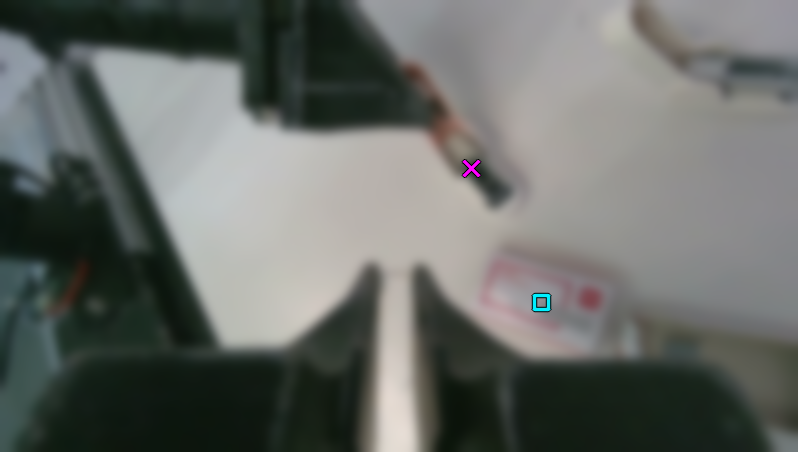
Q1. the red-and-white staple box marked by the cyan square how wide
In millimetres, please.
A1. 37 mm

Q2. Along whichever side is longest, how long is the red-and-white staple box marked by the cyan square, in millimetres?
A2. 67 mm

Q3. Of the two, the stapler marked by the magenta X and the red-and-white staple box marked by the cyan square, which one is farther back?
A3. The stapler

